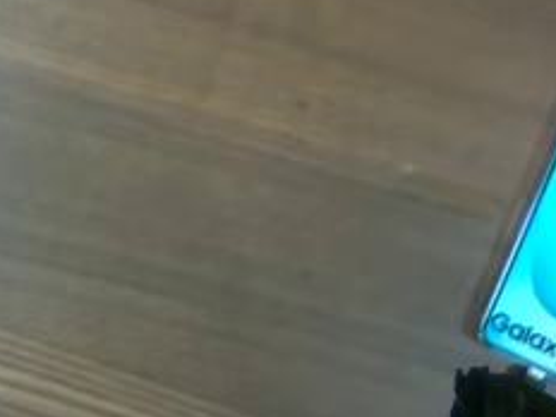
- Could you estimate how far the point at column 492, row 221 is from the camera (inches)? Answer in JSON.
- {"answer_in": 16.1}
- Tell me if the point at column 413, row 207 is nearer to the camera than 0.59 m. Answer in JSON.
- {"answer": true}
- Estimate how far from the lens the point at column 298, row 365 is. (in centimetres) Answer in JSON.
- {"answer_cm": 38.9}
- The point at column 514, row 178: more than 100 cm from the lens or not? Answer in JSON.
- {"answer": false}
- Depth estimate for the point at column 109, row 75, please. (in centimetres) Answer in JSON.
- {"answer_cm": 36.0}
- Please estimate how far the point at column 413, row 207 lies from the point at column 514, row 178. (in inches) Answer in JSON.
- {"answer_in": 2.1}
